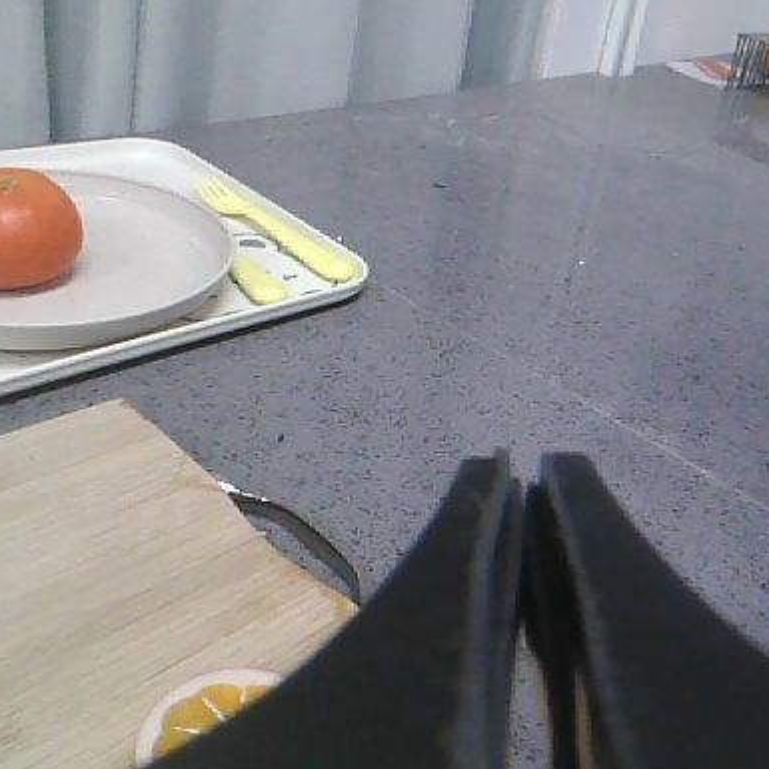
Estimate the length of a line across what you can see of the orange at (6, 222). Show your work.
True size ≈ 6.4 cm
Edges: (6, 168), (6, 288)
Apparent size = 288 − 168 = 120 px
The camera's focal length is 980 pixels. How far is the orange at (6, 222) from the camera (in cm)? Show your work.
Distance = focal length × true size / apparent size = 980 × 6.4 / 120 = 52.3 cm
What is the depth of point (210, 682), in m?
0.32
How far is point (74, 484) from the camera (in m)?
0.39
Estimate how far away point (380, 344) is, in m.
0.56
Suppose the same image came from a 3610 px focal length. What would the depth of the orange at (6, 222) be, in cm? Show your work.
Distance = focal length × true size / apparent size = 3610 × 6.4 / 120 = 192.5 cm
